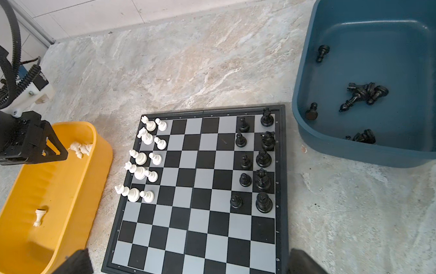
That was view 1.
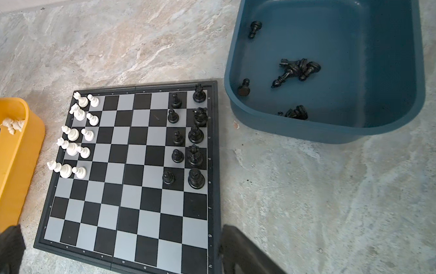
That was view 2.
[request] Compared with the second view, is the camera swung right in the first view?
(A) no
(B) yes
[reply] (A) no
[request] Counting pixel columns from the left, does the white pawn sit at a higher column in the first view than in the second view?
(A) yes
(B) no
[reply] (A) yes
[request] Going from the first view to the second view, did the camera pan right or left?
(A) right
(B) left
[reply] (A) right
